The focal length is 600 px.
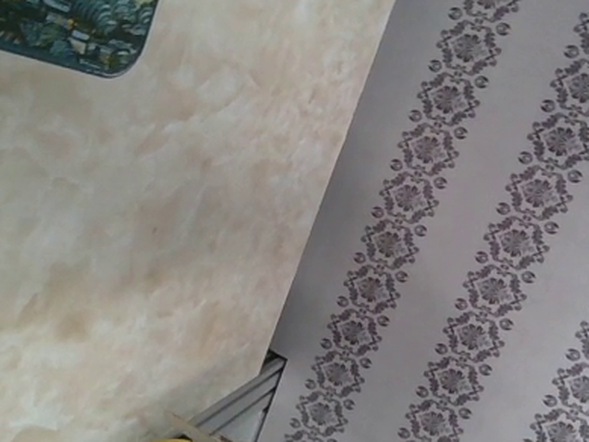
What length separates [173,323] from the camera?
0.465 m

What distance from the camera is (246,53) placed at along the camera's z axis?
40.6 cm

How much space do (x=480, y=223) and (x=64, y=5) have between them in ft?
1.845

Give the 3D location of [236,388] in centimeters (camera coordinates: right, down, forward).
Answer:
(-6.2, 18.2, 64.5)

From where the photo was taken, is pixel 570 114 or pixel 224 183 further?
pixel 570 114

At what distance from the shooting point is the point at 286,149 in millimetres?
519

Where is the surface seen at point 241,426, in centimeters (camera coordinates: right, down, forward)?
(-6.4, 24.9, 71.6)

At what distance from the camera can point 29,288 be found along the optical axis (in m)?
0.314

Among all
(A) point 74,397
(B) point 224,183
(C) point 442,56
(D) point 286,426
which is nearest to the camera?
(A) point 74,397

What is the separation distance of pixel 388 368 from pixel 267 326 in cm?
17.0

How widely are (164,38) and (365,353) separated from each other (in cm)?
49.8

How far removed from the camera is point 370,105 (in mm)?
701

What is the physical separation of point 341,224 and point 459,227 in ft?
0.466

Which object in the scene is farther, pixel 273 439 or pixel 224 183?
pixel 273 439

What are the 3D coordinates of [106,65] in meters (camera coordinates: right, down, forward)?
(-0.059, -0.049, 0.197)

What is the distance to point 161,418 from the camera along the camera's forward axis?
1.675 feet

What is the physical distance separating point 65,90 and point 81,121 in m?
0.020

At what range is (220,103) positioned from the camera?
0.403m

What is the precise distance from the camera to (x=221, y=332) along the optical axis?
552mm

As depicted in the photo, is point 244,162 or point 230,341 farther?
point 230,341

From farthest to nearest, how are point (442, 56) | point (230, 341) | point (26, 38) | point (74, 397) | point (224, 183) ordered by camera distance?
point (442, 56) > point (230, 341) > point (224, 183) > point (74, 397) > point (26, 38)

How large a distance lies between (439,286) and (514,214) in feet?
0.389

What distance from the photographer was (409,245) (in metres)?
0.695
